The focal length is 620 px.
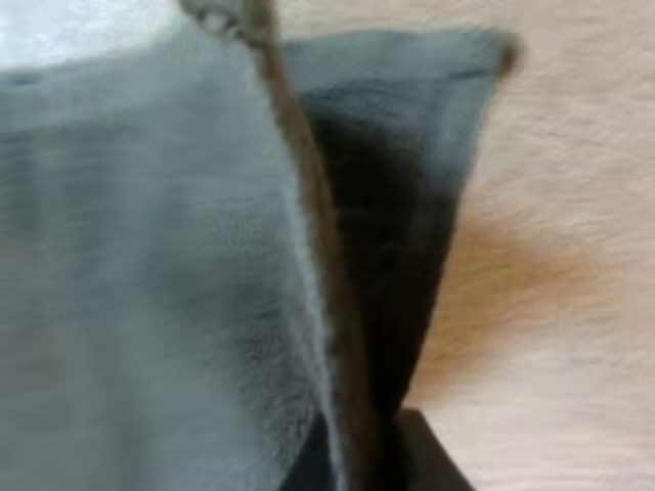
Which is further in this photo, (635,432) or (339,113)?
(635,432)

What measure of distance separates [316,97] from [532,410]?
0.445 ft

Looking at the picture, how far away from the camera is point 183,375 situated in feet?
0.585

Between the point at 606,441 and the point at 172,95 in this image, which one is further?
the point at 606,441

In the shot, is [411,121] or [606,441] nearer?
[411,121]

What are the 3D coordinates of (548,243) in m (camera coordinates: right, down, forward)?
(0.071, -0.004, 0.208)

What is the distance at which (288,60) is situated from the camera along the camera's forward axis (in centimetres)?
15.8

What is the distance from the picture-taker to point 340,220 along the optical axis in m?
0.162

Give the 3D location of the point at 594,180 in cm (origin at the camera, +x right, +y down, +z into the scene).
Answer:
(8.4, -2.4, 20.3)

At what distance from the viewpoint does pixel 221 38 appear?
0.509 feet

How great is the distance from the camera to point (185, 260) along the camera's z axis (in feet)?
0.562

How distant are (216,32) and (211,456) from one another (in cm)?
11.6

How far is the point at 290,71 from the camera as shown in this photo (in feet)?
0.518

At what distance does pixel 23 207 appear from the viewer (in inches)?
7.08

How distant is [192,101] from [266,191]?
0.030 meters

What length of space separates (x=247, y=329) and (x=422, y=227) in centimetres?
5.5

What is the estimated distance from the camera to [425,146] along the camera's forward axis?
161 mm

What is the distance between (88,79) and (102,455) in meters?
0.109

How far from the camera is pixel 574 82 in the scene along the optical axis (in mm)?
197

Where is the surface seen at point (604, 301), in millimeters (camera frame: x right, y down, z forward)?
(91, 16, 212)

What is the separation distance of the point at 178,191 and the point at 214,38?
0.041 m
